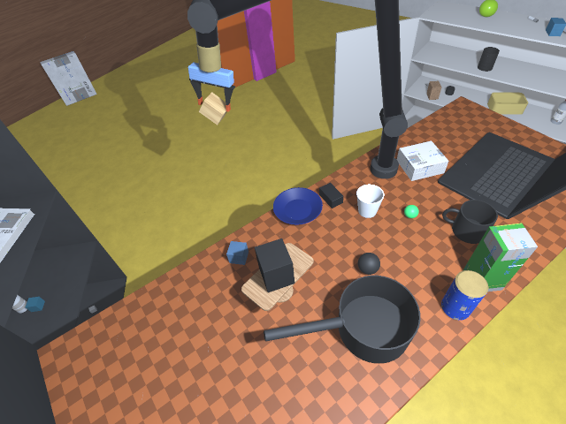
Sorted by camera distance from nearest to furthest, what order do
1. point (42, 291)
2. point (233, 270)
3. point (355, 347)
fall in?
point (355, 347)
point (233, 270)
point (42, 291)

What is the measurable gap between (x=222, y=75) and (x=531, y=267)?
3.032 feet

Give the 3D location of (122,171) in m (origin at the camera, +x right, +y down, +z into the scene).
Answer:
(-1.013, -0.254, 2.241)

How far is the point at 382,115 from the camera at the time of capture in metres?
1.020

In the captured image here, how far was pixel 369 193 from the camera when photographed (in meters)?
1.051

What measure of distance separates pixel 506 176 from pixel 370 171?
0.408m

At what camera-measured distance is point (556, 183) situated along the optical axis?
90.6cm

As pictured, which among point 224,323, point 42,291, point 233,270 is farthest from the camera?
point 42,291

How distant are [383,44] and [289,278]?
1.938 ft

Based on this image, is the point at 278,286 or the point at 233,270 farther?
the point at 233,270

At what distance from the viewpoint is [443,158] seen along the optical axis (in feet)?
3.642

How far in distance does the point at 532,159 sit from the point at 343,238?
686 mm

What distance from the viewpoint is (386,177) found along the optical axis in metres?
1.135

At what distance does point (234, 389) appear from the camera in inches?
30.29

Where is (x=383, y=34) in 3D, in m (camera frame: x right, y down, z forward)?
(0.232, -0.409, 0.820)

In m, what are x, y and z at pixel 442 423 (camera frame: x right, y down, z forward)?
(0.559, 0.741, 1.243)

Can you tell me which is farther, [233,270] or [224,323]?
[233,270]

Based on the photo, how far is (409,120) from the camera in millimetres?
2350

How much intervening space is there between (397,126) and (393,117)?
0.032m

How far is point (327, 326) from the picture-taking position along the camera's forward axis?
745 mm

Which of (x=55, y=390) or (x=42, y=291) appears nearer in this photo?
(x=55, y=390)

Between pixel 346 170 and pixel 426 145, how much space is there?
271mm

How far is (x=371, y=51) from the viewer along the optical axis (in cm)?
190.9
